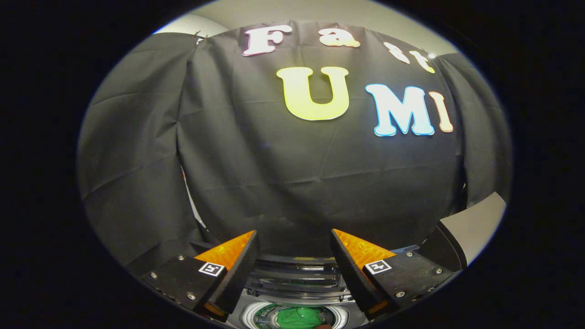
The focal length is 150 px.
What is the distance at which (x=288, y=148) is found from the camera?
605 mm

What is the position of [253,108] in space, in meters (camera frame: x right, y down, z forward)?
(-0.179, -0.296, 0.560)

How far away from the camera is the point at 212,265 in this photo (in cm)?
6.6

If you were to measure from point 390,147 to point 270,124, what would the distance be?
55.6cm

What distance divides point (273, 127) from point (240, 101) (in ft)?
0.667

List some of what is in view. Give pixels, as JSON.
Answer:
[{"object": "grey panel", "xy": [475, 224]}, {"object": "green garment", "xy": [299, 316]}, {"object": "washing machine", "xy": [297, 278]}]

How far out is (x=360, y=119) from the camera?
0.596 meters

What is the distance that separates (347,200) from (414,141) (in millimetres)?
489

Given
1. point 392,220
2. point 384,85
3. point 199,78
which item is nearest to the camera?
point 199,78

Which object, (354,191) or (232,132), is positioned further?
(354,191)

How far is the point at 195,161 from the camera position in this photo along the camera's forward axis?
53.2 centimetres

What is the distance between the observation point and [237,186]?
599mm

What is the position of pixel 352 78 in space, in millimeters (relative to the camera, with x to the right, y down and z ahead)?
(270, -511, 553)

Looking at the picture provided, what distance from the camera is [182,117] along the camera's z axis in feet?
1.573

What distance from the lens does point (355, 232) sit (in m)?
0.658

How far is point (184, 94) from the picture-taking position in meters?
0.464

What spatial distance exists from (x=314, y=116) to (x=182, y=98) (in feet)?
2.120

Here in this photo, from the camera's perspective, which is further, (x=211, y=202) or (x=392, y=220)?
(x=392, y=220)
